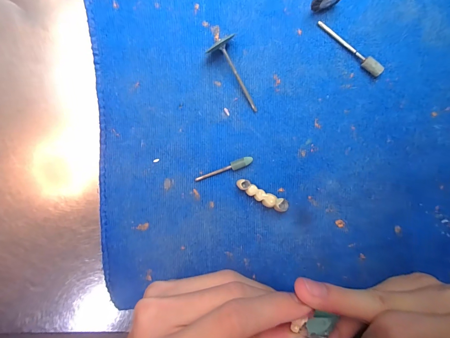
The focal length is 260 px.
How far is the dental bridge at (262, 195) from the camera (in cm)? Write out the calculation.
Edges: (235, 183), (287, 209)
Physical size: about 3.9 cm
Size in pixels = sqrt((287 - 235)^2 + (209 - 183)^2) = 58 px
Depth = focal length * physical size / size in pixels = 260 * 3.9 / 58 = 17.5 cm
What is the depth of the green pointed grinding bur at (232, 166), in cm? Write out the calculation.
Edges: (194, 180), (253, 158)
Physical size: about 4.2 cm
Size in pixels = sqrt((253 - 194)^2 + (180 - 158)^2) = 63 px
Depth = focal length * physical size / size in pixels = 260 * 4.2 / 63 = 17.3 cm
